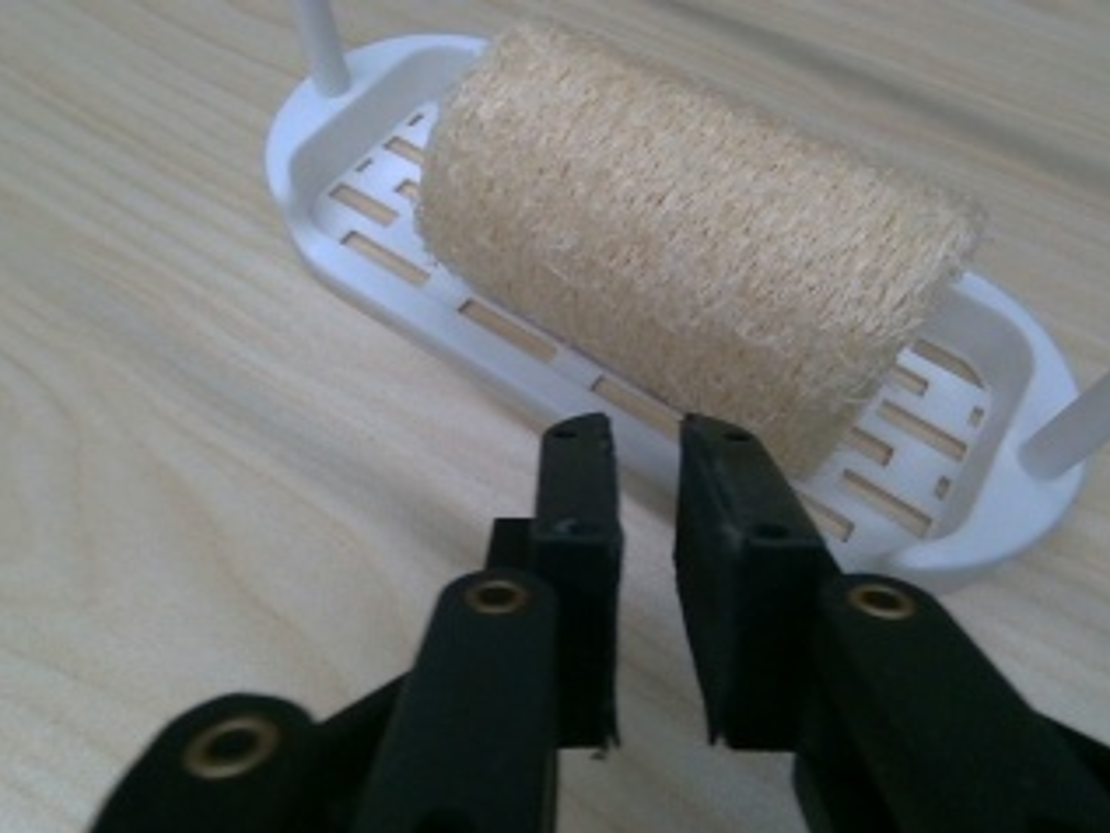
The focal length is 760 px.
Input: How broad is the loofah roll?
A) 3.9 in
B) 1.1 in
C) 2.6 in
D) 1.7 in
Output: D
Input: What's the real length of the loofah roll, longest dimension?
A) 3.0 in
B) 0.6 in
C) 6.5 in
D) 1.4 in
Output: A
Input: closer one? the white slotted tray / the loofah roll
A) the loofah roll
B) the white slotted tray
Output: A
Input: How long would a straight line from the white slotted tray located at x=929, y=505 to the loofah roll located at x=733, y=257 be?
A) 2.5 in
B) 5.2 in
Output: A
